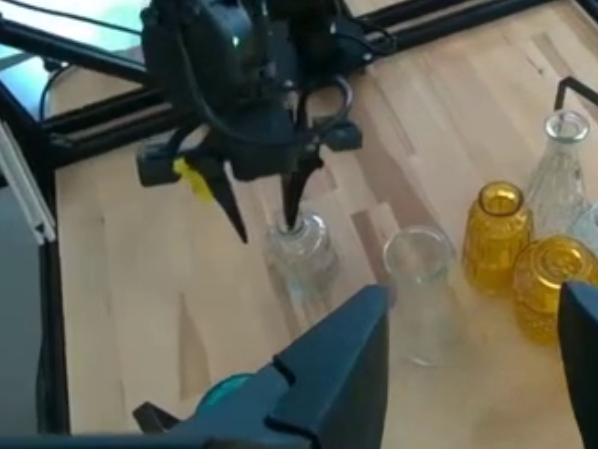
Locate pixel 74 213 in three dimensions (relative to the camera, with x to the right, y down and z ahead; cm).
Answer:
(-25.5, -1.4, 76.7)

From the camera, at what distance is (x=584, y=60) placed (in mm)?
709

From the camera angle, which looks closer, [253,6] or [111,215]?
[253,6]

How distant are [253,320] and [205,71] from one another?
0.301 m

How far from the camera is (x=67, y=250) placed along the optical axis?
739 millimetres

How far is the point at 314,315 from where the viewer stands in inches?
24.20

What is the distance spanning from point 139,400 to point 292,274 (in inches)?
7.38

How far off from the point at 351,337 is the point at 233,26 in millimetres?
345

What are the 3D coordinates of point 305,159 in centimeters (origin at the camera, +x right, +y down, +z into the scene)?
(0.8, -5.5, 51.7)

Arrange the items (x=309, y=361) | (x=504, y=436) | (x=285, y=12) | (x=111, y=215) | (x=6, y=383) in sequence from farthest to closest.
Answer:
1. (x=6, y=383)
2. (x=111, y=215)
3. (x=285, y=12)
4. (x=504, y=436)
5. (x=309, y=361)

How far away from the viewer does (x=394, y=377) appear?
51.5cm

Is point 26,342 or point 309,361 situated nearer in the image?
point 309,361

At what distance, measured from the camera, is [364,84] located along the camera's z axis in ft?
2.544

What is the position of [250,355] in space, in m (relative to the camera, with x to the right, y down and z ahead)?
(-0.043, 0.127, 0.609)

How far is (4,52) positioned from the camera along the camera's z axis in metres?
0.758

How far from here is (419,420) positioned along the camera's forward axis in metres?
0.490

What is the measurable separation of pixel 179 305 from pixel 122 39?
44.4cm

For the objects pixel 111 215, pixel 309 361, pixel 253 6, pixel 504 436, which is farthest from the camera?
pixel 111 215

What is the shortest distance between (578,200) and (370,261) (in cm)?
22.7

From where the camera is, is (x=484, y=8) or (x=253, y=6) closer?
(x=253, y=6)

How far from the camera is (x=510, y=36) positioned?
0.764 meters

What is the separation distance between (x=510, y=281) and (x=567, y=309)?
43.4 cm

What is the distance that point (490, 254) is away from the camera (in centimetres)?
48.0
